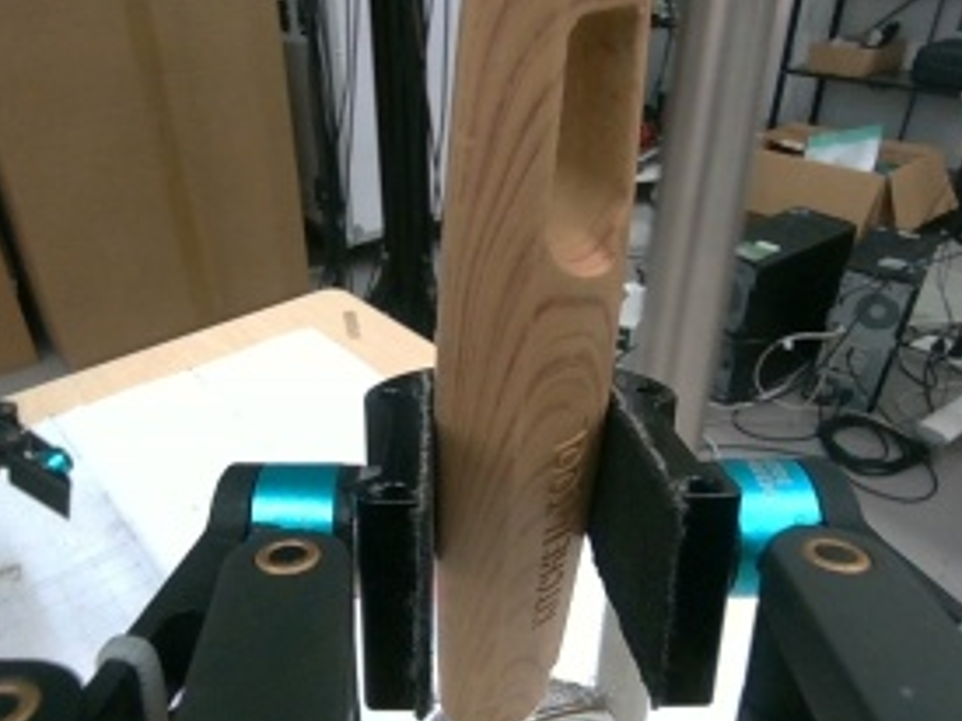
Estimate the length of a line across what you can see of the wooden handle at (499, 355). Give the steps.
Actual size ~ 2.1 cm
Opposite edges: (438, 351), (609, 363)
Apparent size = sqrt((609 - 438)**2 + (363 - 351)**2) = 171 px
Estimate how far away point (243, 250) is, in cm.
205.1
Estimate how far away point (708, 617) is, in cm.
8.1
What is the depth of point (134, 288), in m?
1.903
